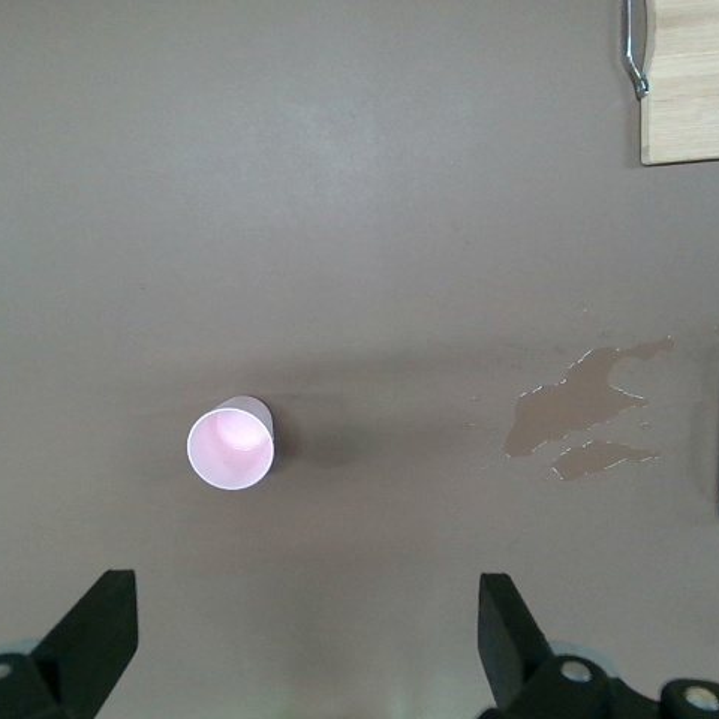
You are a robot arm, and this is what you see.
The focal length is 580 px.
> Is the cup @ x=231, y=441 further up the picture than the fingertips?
yes
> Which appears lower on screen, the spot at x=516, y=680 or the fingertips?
the spot at x=516, y=680
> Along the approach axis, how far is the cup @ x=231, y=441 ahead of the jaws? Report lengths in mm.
422 mm
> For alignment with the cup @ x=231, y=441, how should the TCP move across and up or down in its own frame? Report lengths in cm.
10.8 cm to the left, 5.1 cm down
